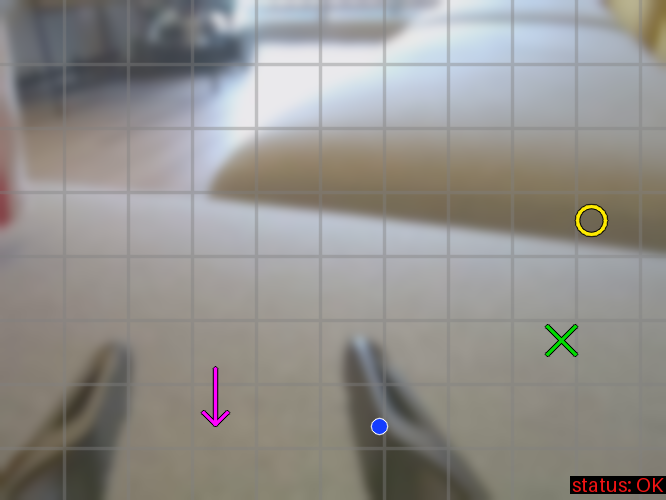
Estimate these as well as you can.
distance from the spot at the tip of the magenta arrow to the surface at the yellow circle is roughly seventeen inches
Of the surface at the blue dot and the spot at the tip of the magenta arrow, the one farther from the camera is the spot at the tip of the magenta arrow.
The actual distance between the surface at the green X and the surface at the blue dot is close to seven inches.
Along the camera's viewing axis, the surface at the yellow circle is twenty-one inches out.
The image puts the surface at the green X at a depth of ten inches.
